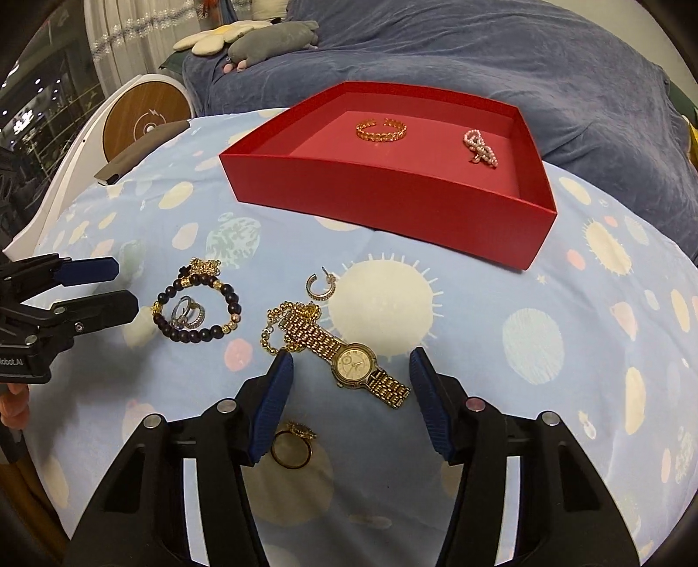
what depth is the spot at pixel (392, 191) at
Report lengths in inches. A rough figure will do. 6 in
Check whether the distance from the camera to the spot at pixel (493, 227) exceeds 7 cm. Yes
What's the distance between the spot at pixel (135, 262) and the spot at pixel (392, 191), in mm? 228 mm
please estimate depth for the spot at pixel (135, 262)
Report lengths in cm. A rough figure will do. 19 cm
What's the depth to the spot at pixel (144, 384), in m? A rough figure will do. 0.12 m
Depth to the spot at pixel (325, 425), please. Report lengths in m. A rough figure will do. 0.11 m
